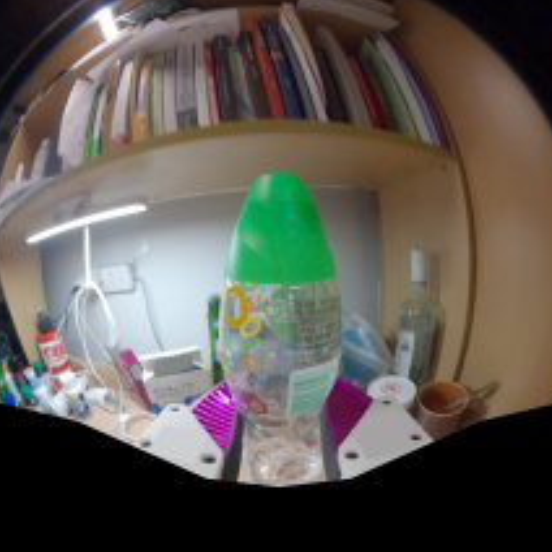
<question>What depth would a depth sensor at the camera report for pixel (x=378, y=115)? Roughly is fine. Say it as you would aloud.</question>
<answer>Twenty-six centimetres.</answer>
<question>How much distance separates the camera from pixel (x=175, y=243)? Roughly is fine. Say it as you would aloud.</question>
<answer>Fifty-six centimetres.</answer>
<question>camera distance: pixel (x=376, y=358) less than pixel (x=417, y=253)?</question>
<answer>No.</answer>
